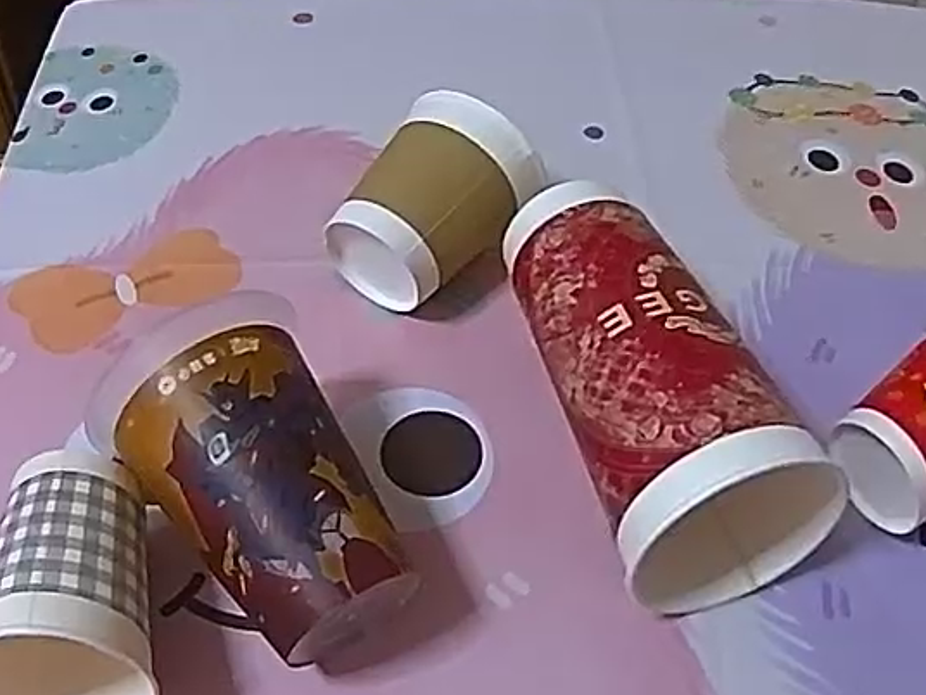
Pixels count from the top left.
> Of the tall red cup at <716, 488> or the brown cup at <216, 410>, which would a right-moving sweep hit last?
The tall red cup
> If the tall red cup at <716, 488> tows the brown cup at <216, 410> behind it, which way is the pair heading in the image, right or left?
Right
